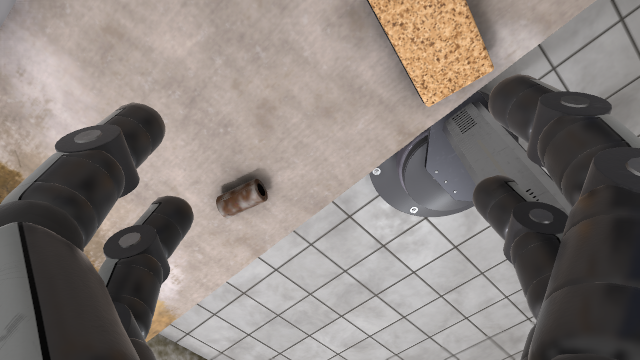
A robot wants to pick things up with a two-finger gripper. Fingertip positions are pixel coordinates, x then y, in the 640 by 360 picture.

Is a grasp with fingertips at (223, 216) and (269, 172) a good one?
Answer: Yes

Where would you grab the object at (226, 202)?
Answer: [[230, 177], [253, 208]]

